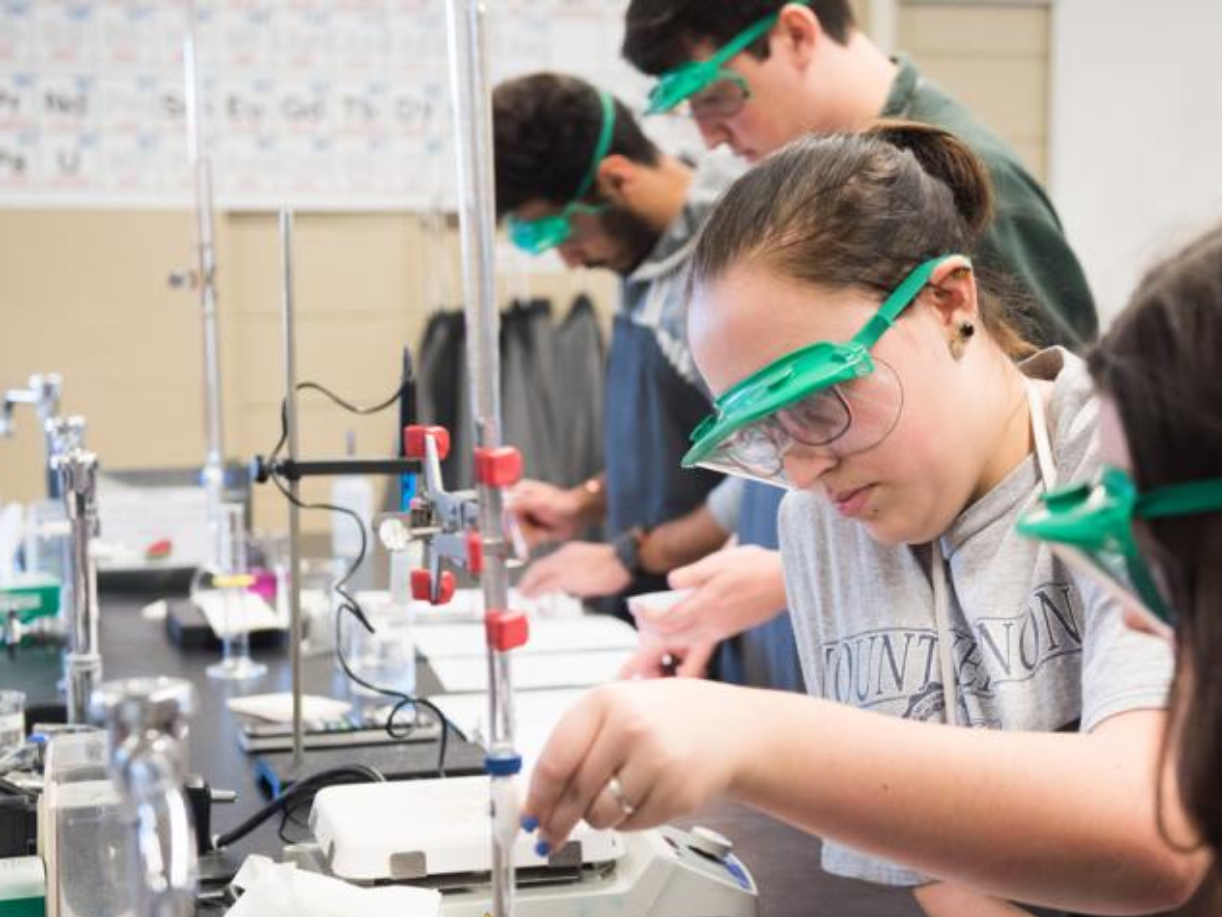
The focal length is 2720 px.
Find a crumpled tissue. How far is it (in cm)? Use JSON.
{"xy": [342, 916], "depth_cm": 171.2}
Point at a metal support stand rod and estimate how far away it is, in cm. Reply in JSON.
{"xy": [294, 483], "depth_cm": 220.6}
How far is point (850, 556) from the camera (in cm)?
206.8
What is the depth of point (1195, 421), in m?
1.382
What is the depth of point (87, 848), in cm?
171.5
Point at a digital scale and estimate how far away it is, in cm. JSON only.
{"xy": [543, 885], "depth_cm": 184.0}
